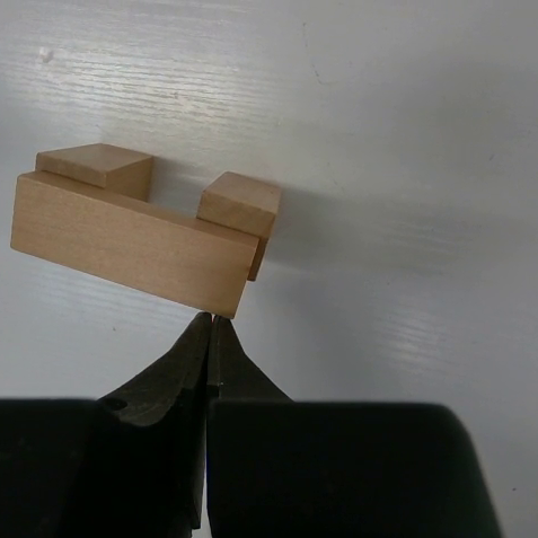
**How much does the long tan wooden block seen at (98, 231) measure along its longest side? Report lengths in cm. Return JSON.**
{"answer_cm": 7.4}

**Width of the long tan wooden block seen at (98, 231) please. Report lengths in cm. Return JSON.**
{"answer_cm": 2.6}

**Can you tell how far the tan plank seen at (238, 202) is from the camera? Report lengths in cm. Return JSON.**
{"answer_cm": 13.8}

